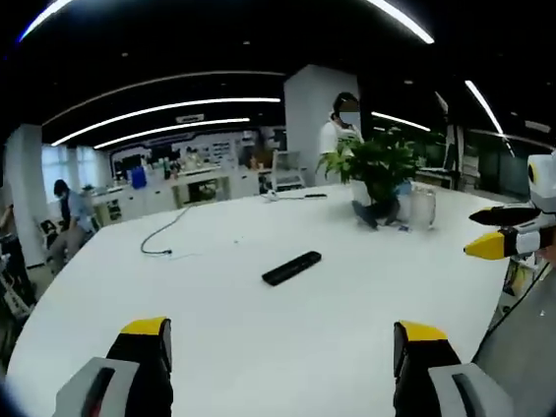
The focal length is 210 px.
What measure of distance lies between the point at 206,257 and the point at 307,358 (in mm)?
381

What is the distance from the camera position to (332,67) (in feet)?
9.016

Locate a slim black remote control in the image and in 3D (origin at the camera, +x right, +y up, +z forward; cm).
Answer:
(291, 268), at (2.9, -12.5, 42.5)

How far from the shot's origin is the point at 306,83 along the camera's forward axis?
290.5 centimetres

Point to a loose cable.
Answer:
(159, 230)

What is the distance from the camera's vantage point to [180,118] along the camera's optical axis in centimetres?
376.6

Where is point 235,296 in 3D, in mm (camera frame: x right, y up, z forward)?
(-80, -163, 357)

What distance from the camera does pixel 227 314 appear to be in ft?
1.023

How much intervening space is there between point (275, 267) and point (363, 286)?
0.198 m

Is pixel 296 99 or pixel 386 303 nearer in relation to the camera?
pixel 386 303

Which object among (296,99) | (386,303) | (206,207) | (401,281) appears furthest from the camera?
(296,99)

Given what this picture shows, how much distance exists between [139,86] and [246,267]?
12.974 ft

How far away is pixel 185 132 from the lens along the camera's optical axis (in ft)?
12.772

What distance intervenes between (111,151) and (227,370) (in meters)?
4.969

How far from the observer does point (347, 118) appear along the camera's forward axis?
3.089 metres

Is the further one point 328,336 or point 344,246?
point 344,246

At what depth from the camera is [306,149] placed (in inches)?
130.23

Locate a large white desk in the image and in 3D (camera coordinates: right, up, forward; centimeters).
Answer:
(254, 349), at (-3.4, -19.3, 23.8)

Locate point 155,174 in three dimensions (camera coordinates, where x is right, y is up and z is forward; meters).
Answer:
(-1.988, 0.572, 2.948)

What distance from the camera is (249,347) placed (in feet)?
0.793
